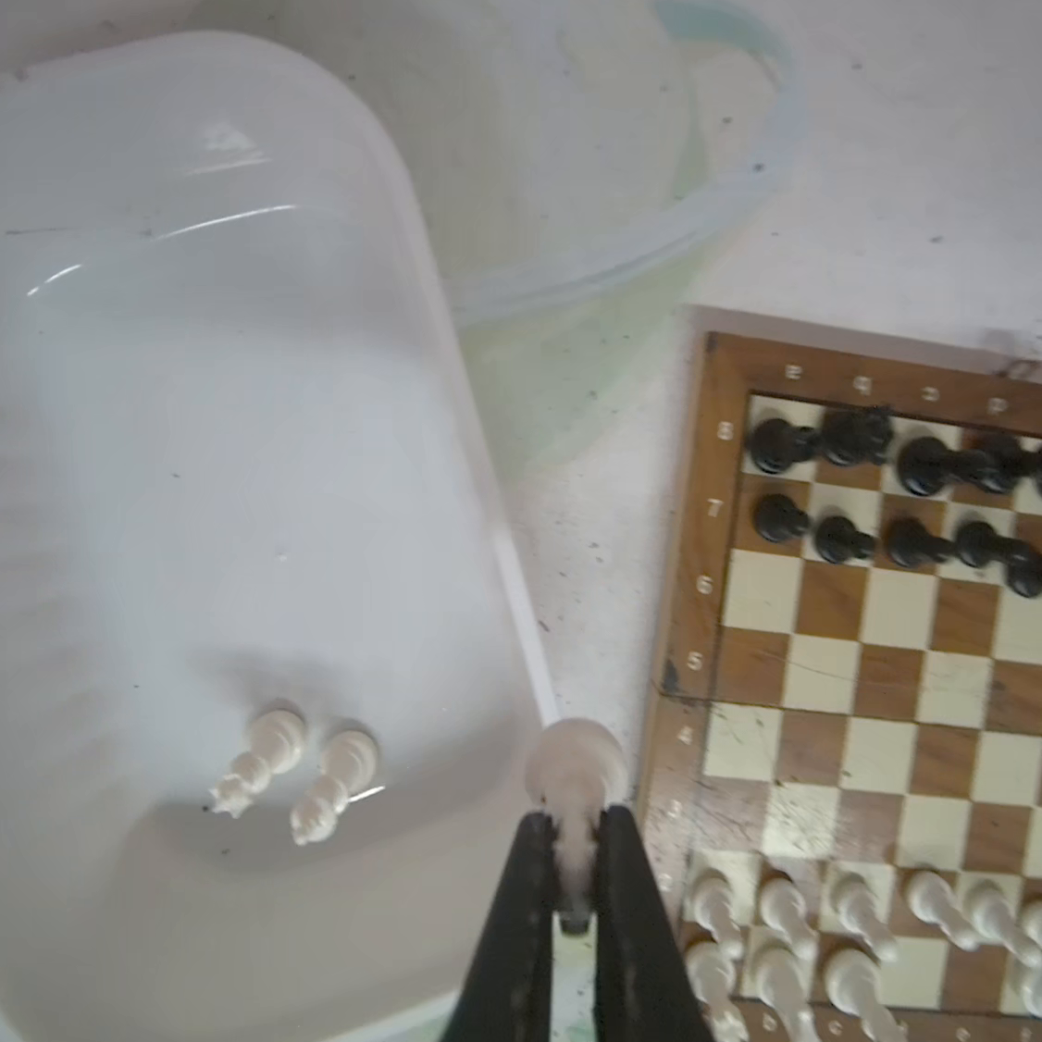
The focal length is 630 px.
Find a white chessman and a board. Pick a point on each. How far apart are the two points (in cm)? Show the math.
White chessman: at (276, 733), depth ≈ 21.4 cm
Board: at (892, 721), depth ≈ 22.7 cm
Offset across the image ≈ 21.8 cm
Depth offset = 22.7 - 21.4 = 1.3 cm
Total distance = √(offset across the image² + depth offset²) = √(21.8² + 1.3²) = 21.8 cm
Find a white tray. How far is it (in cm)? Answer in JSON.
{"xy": [109, 386], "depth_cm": 21.2}
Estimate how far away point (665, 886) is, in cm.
22.3
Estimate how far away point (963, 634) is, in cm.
22.8
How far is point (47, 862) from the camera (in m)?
0.183
